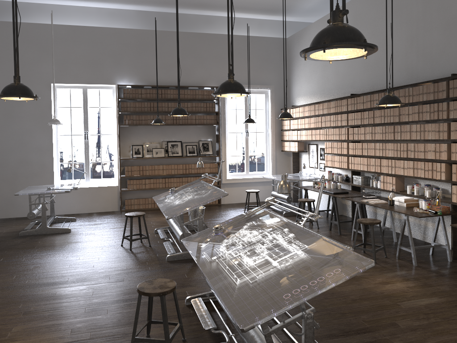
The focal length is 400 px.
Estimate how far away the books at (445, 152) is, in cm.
537.6
